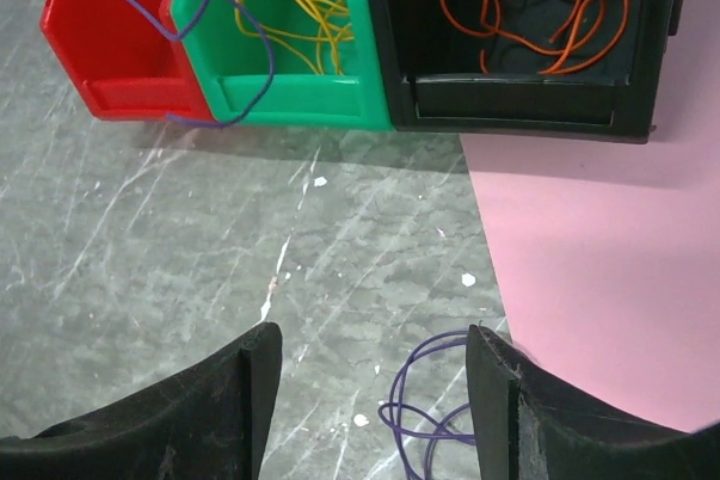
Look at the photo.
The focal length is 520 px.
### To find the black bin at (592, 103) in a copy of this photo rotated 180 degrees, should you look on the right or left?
left

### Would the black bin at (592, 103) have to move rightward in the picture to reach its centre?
no

